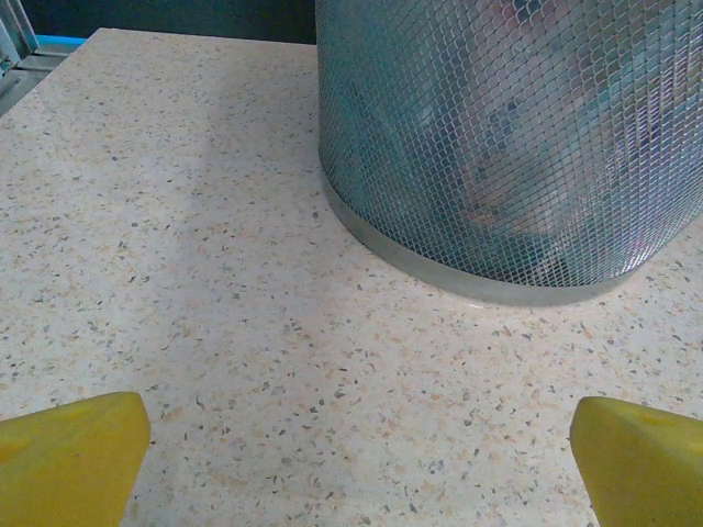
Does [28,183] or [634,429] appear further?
[28,183]

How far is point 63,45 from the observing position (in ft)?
1.33

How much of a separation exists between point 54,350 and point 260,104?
0.22 metres

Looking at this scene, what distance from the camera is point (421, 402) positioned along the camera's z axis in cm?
17.6

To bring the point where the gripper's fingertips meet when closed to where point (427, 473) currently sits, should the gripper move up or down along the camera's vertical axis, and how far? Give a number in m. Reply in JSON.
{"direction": "down", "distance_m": 0.044}

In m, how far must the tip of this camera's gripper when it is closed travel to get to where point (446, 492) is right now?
0.08

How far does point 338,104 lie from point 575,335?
0.16 m

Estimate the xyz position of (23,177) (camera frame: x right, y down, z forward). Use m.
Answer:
(-0.194, -0.051, 0.251)

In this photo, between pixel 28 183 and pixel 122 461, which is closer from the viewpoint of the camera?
pixel 122 461

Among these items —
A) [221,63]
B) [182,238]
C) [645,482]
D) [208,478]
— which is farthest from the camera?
[221,63]

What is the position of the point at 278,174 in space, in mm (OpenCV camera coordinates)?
(-46, -56, 271)

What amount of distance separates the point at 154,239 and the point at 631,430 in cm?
21.9

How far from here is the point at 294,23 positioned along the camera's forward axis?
39.7 centimetres

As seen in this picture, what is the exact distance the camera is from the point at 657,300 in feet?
0.73

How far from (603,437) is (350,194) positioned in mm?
161

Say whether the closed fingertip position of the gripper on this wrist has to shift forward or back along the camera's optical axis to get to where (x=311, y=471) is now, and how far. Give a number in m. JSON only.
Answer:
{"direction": "forward", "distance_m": 0.062}

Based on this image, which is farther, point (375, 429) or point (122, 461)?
point (375, 429)

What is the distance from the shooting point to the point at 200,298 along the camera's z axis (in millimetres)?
203

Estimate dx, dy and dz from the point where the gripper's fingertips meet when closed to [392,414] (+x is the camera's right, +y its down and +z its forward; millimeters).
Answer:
(15, 27, 79)

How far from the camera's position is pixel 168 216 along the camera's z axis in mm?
237

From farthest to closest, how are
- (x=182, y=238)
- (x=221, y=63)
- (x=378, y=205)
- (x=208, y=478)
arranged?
(x=221, y=63) → (x=182, y=238) → (x=378, y=205) → (x=208, y=478)

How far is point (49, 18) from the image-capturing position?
1.316 ft

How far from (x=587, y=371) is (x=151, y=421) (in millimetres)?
186

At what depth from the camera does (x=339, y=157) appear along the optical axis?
213mm

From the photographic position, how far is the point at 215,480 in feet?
0.49

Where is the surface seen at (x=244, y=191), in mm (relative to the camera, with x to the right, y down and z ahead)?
(-64, -43, 257)

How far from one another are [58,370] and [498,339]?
19.0 cm
